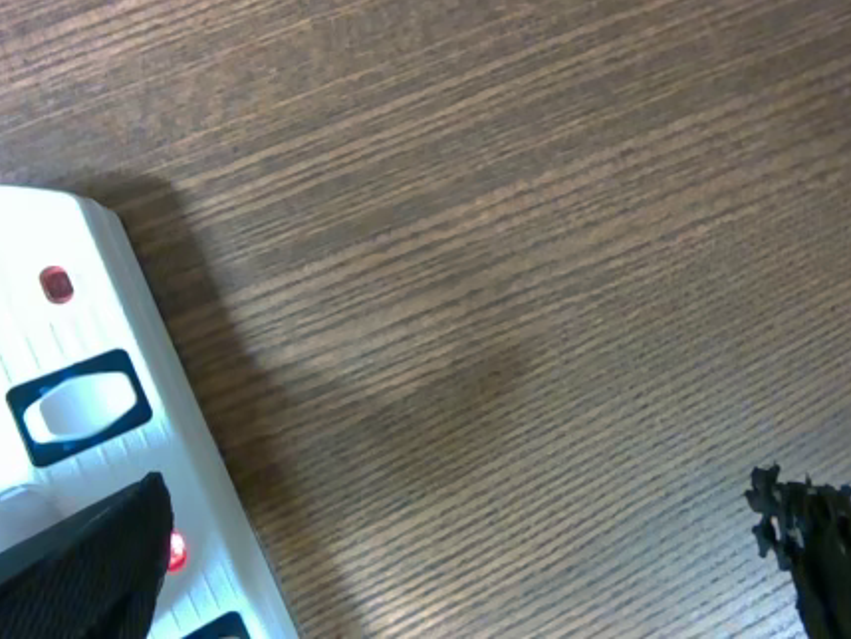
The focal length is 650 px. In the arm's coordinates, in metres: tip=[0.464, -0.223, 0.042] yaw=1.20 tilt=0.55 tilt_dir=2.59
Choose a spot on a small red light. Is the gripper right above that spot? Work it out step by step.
Small red light: pixel (54, 278)
Where the gripper would land: (457, 462)
Gap right in the picture ~ -0.078 m
Gap up in the picture ~ 0.037 m
Picture right, in the arm's axes = (cos(yaw), sin(yaw)) = (cos(1.20), sin(1.20)) = (0.362, 0.932)
Picture up, in the arm's axes = (-sin(yaw), cos(yaw)) = (-0.932, 0.362)
Move = gap right * picture right + gap up * picture up = -0.078 * (0.362, 0.932) + 0.037 * (-0.932, 0.362) = (-0.063, -0.059) m
New position = tip + move = (0.464, -0.223) + (-0.063, -0.059) = (0.401, -0.282) m
Distance to move = sqrt((-0.063)**2 + (-0.059)**2) = 0.086 m
Lined up (within 0.02 m)? 0.086 >= 0.02, so no
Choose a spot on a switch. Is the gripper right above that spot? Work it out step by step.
Switch: pixel (88, 401)
Where the gripper would land: (457, 462)
Gap right in the picture ~ -0.070 m
Gap up in the picture ~ 0.015 m
Picture right, in the arm's axes = (cos(yaw), sin(yaw)) = (cos(1.20), sin(1.20)) = (0.362, 0.932)
Picture up, in the arm's axes = (-sin(yaw), cos(yaw)) = (-0.932, 0.362)
Move = gap right * picture right + gap up * picture up = -0.070 * (0.362, 0.932) + 0.015 * (-0.932, 0.362) = (-0.039, -0.060) m
New position = tip + move = (0.464, -0.223) + (-0.039, -0.060) = (0.425, -0.283) m
Distance to move = sqrt((-0.039)**2 + (-0.060)**2) = 0.072 m
Lined up (within 0.02 m)? 0.072 >= 0.02, so no
